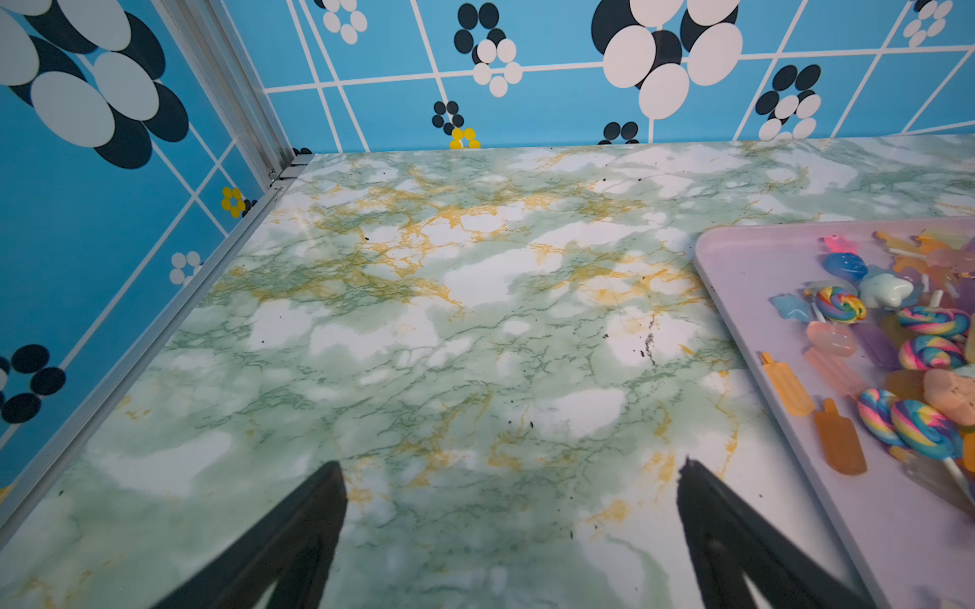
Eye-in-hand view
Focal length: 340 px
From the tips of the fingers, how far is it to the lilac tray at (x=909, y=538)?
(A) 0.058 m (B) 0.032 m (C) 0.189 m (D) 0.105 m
(C)
